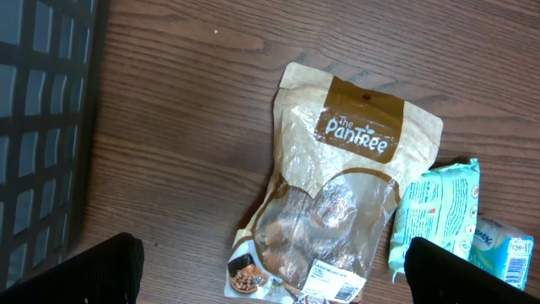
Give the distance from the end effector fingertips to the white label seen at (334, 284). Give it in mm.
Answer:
185
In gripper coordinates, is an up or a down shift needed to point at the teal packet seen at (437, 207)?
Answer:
down
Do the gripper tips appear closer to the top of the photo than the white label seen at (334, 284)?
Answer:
yes
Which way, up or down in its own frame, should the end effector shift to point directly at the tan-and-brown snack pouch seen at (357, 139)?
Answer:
down
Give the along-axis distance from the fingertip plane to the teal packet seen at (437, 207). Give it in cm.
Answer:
14
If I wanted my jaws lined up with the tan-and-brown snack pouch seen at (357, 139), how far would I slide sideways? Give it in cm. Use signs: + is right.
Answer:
7
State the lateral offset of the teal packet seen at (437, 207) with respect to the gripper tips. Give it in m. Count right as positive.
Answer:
0.16
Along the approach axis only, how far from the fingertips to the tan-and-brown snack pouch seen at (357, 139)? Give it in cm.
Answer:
14
